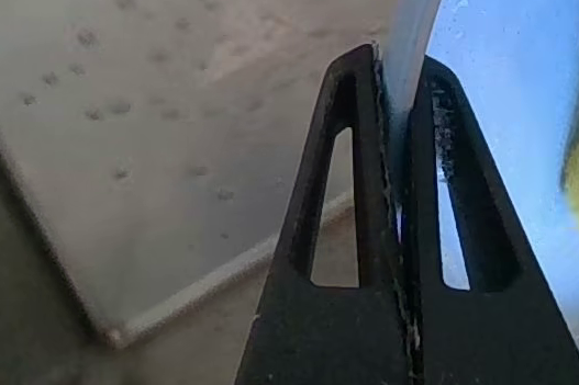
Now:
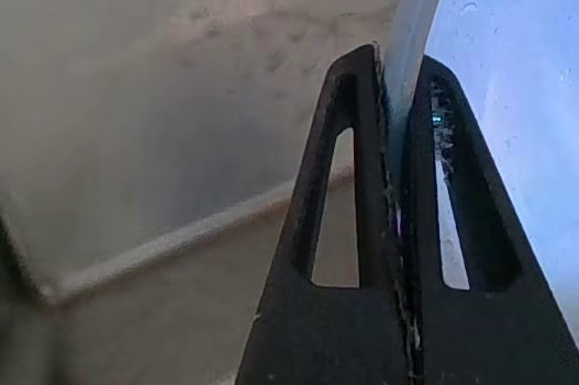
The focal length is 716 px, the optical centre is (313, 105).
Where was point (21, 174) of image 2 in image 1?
[77, 229]
